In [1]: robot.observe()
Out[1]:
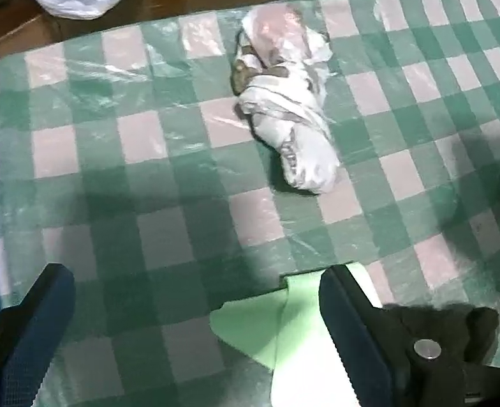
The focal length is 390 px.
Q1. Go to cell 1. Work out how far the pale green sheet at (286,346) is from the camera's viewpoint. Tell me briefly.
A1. Depth: 227 millimetres.

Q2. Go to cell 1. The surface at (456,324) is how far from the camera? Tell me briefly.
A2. Roughly 213 millimetres from the viewpoint.

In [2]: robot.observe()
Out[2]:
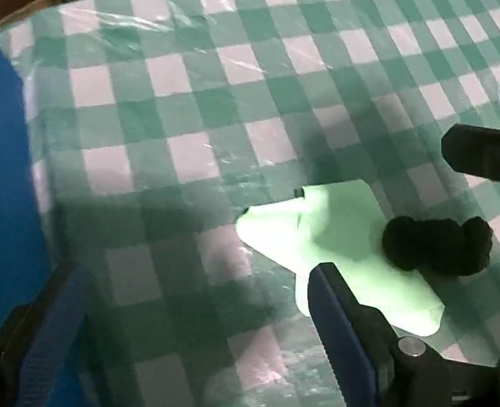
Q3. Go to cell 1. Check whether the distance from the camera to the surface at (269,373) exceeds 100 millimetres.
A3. yep

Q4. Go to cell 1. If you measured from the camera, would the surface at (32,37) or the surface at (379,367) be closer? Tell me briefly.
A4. The surface at (379,367), I think.

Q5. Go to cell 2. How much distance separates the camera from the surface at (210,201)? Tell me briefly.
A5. 259 millimetres or so.

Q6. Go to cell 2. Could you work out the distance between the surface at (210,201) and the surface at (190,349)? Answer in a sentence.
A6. My estimate is 97 millimetres.

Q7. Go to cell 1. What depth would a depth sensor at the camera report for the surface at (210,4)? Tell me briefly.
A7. Estimated at 519 millimetres.

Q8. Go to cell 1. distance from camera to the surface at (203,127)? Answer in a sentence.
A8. It's about 262 millimetres away.

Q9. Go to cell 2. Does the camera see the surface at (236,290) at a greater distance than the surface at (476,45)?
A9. nope

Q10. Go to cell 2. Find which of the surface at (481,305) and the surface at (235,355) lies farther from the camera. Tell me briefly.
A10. Looks like the surface at (481,305).

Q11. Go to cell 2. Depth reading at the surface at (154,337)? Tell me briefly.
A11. About 216 millimetres.

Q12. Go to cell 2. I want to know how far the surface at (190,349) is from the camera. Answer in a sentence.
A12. The surface at (190,349) sits about 221 millimetres away.

